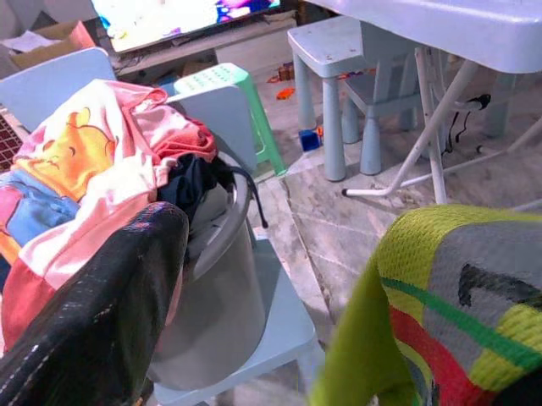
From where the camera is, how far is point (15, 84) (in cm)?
107.6

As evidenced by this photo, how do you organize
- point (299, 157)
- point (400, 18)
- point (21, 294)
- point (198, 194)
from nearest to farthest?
point (21, 294)
point (198, 194)
point (400, 18)
point (299, 157)

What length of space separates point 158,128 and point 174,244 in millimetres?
397

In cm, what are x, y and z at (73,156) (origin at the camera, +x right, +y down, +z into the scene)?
(-22.4, -5.2, 37.7)

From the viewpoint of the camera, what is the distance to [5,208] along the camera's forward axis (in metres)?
0.324

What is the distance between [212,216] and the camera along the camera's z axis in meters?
0.408

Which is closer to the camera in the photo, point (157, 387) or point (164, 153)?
point (164, 153)

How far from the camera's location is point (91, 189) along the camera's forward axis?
32.4 centimetres

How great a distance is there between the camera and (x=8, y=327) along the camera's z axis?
10.95 inches

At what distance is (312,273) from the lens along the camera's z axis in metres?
1.056

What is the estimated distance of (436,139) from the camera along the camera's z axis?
2.621 ft

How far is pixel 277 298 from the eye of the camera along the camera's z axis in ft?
2.238

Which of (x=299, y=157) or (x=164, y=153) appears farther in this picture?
(x=299, y=157)

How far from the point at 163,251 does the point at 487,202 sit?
4.210ft

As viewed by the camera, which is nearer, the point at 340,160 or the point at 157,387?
the point at 157,387

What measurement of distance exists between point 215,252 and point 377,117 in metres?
0.981

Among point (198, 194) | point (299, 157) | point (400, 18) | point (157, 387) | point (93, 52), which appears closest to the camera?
point (198, 194)

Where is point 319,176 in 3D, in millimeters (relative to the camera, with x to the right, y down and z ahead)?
(190, -112, 1397)

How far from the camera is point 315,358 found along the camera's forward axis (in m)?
0.672

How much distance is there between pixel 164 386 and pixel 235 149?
428 millimetres

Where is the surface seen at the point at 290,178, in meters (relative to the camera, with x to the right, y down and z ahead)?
(0.073, -0.107, 1.425)

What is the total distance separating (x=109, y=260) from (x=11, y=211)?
336 millimetres

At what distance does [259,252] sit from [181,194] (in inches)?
18.16
